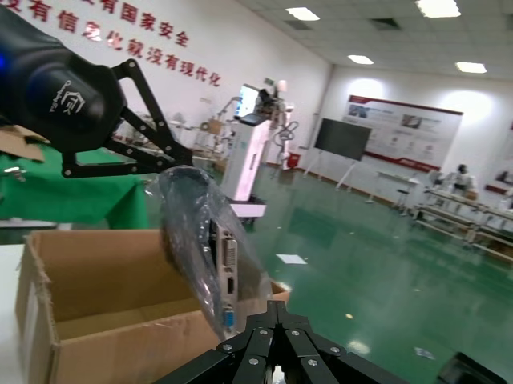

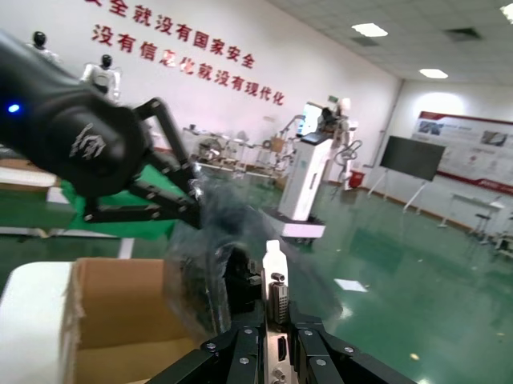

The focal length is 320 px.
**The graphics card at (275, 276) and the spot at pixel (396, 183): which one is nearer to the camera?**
Comparing the graphics card at (275, 276) with the spot at pixel (396, 183), the nearer to the camera is the graphics card at (275, 276).

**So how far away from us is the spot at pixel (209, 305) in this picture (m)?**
Relative to the camera, the spot at pixel (209, 305) sits at a depth of 0.21 meters.

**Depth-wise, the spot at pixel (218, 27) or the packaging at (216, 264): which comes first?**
Of the packaging at (216, 264) and the spot at pixel (218, 27), the one nearer the lens is the packaging at (216, 264).

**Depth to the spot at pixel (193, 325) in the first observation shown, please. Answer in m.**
The range from the camera to the spot at pixel (193, 325) in the first observation shown is 0.38 meters.

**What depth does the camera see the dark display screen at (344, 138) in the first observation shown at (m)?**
Judging by eye, the dark display screen at (344, 138) in the first observation shown is 7.01 meters from the camera.

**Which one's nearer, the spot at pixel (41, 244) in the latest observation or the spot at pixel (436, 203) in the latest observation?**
In the comparison between the spot at pixel (41, 244) in the latest observation and the spot at pixel (436, 203) in the latest observation, the closer to the camera is the spot at pixel (41, 244) in the latest observation.

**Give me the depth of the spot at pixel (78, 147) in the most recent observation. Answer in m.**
The distance between the lens and the spot at pixel (78, 147) in the most recent observation is 0.22 meters.

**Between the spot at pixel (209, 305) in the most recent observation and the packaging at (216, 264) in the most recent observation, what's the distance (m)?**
From the spot at pixel (209, 305) in the most recent observation to the packaging at (216, 264) in the most recent observation it is 0.03 meters.

